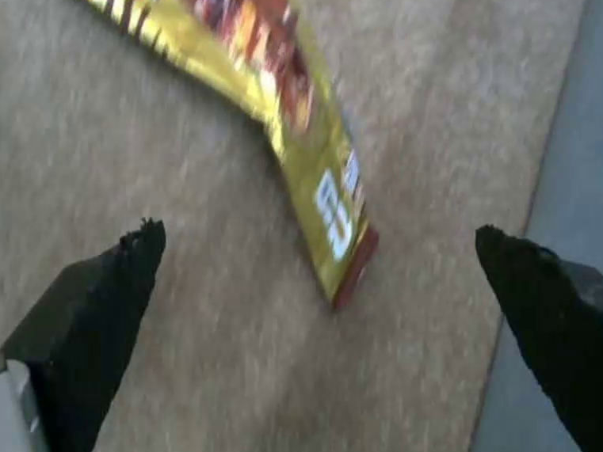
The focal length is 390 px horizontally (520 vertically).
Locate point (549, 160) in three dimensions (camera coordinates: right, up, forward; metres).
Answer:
(0.203, 0.040, 0.320)

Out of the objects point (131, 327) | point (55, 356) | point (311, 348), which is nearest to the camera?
point (55, 356)

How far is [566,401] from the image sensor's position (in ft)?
0.298

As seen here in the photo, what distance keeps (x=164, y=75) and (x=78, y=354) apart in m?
0.134

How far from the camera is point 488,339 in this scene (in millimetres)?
260

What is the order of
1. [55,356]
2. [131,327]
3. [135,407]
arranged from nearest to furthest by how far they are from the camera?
[55,356] → [131,327] → [135,407]

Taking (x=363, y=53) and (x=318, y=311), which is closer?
(x=318, y=311)

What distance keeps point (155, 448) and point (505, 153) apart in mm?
288

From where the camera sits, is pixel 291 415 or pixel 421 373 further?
pixel 421 373

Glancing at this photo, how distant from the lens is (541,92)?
13.56 inches

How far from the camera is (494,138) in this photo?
0.302 meters

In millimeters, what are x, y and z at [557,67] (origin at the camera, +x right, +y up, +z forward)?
(238, 110, 365)

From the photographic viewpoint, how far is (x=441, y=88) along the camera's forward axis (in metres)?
0.282

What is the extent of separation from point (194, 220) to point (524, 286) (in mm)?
134

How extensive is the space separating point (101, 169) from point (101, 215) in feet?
0.050

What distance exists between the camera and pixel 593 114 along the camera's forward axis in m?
0.305

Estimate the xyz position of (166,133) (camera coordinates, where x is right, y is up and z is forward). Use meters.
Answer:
(-0.063, 0.033, 0.181)

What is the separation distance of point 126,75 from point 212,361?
106mm

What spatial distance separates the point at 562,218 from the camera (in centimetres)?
27.1

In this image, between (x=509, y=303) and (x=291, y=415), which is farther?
(x=291, y=415)

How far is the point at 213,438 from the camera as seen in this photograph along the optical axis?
6.59 inches

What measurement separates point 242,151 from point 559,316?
14.7 cm

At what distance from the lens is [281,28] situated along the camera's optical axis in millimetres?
181
